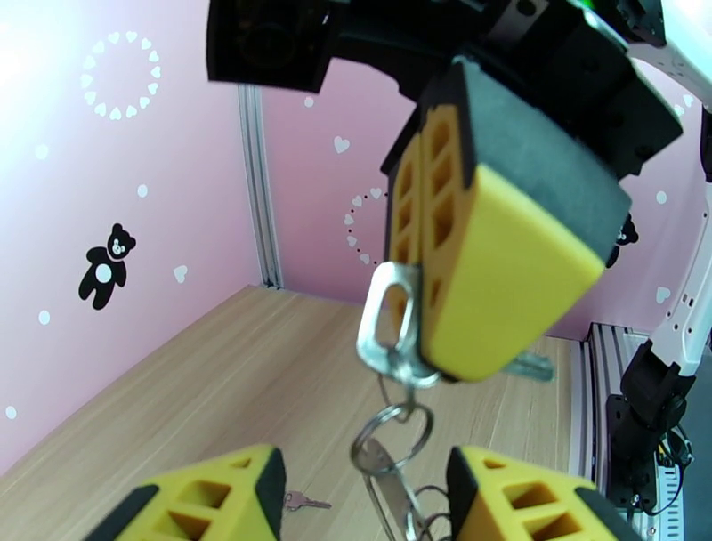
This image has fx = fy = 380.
Only counting the approach direction, the key at [295, 500] is forward of the fingertip plane by 139 mm.
The sideways and vertical offset from the gripper's axis to the key at [295, 500] is 77 mm to the left and 288 mm down.
